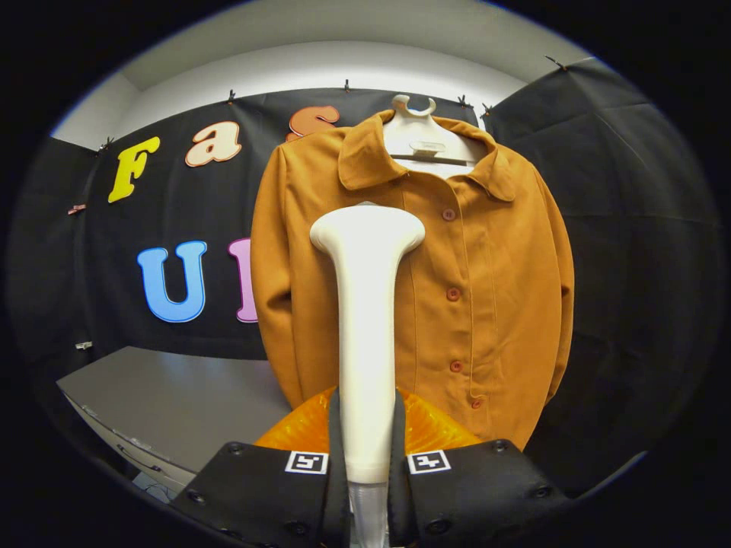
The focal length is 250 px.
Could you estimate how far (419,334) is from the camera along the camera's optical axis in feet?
0.88

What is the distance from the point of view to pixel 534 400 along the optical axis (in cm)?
26.2

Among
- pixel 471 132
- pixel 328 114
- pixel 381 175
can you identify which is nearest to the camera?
pixel 381 175

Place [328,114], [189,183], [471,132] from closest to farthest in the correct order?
1. [471,132]
2. [189,183]
3. [328,114]

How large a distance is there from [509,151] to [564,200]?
18.70 inches

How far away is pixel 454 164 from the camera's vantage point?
0.29 m

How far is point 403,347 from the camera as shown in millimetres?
268

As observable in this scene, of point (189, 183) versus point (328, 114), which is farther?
point (328, 114)

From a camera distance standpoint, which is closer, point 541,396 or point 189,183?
point 541,396

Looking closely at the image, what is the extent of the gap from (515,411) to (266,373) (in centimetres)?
39.7

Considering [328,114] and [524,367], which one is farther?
[328,114]

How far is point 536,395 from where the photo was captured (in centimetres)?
26.4

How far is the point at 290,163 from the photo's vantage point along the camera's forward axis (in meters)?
0.27

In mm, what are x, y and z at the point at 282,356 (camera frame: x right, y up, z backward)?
(-94, -106, -255)

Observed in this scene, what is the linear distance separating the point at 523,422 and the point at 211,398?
1.528ft

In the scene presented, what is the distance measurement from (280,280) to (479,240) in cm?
23.6

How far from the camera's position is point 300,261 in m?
0.26

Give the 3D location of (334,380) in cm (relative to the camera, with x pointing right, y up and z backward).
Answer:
(-3.5, -13.4, -25.1)

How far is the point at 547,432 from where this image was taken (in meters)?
0.47

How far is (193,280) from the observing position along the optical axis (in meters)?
0.71

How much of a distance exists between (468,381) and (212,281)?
0.81 meters

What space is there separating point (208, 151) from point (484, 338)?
1036 millimetres

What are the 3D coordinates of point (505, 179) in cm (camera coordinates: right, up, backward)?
(18.7, 14.8, -27.3)
